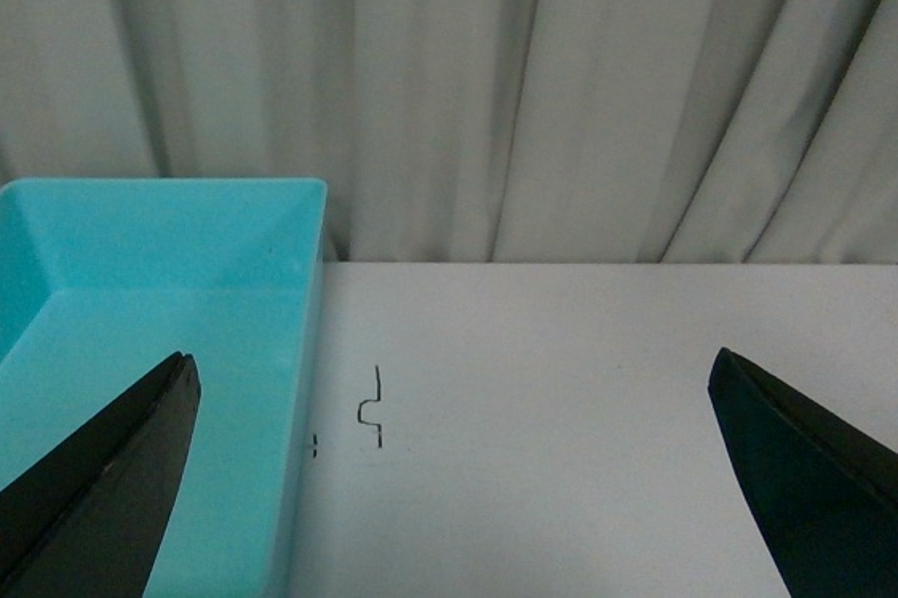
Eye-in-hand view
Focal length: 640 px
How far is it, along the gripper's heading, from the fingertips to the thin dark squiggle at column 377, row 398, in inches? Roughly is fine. 9in
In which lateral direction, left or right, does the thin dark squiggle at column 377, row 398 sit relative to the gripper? left
